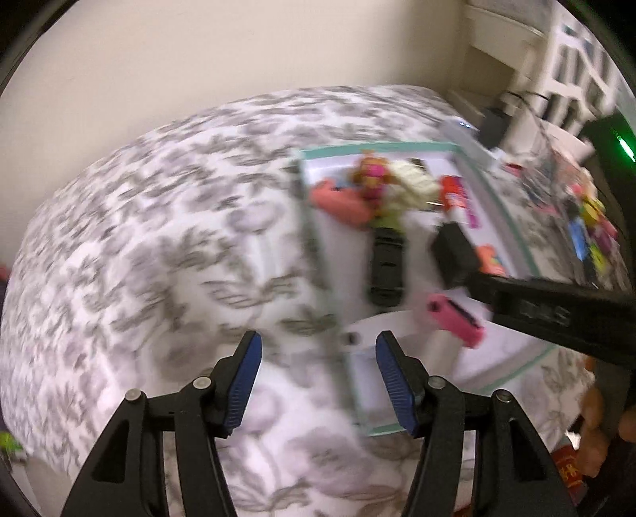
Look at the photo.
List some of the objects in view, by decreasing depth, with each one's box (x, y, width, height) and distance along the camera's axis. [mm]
1. black box: [477, 108, 35, 42]; 232 mm
2. purple marker: [457, 177, 24, 52]; 232 mm
3. coral pink toy: [310, 179, 63, 49]; 230 mm
4. orange toy: [352, 151, 42, 65]; 211 mm
5. black toy car: [368, 227, 37, 82]; 187 mm
6. black box: [430, 222, 51, 67]; 183 mm
7. white tray: [300, 142, 253, 292]; 178 mm
8. pink toy car: [427, 293, 58, 55]; 157 mm

